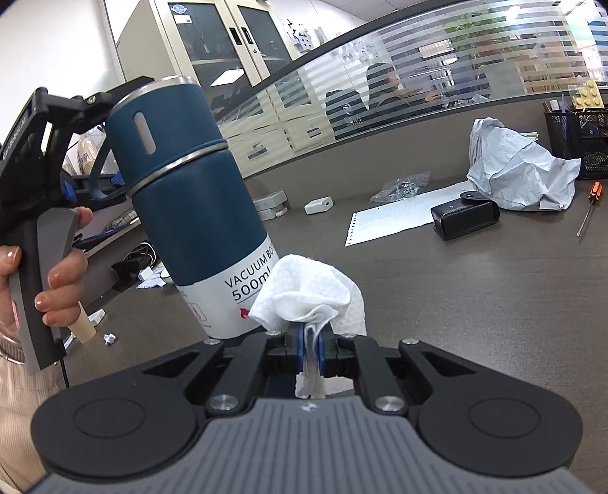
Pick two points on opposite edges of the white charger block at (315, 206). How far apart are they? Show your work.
True size ≈ 6.2 cm
Edge pixels: (304, 210), (333, 202)
Size in pixels = sqrt((333 - 304)^2 + (210 - 202)^2) = 30 px
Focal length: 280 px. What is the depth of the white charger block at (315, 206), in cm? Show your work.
Distance from the camera = focal length * true size / size in pixels = 280 * 6.2 / 30 = 57.9 cm
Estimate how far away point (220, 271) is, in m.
0.13
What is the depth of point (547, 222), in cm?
22.1
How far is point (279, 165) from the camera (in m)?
0.67
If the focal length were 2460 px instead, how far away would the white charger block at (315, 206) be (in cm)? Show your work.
Distance from the camera = focal length * true size / size in pixels = 2460 * 6.2 / 30 = 508.4 cm
